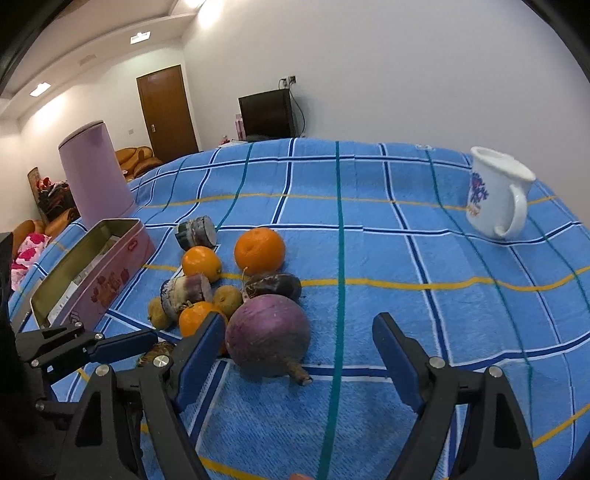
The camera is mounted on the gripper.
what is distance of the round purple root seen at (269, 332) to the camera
The round purple root seen at (269, 332) sits about 11.2cm away.
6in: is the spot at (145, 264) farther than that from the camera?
Yep.
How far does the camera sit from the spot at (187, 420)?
That's 10.4cm.
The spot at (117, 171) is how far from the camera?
It's 33.9cm away.
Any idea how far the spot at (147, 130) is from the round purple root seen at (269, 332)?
About 460.6cm apart.
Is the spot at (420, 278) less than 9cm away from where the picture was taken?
Nope.
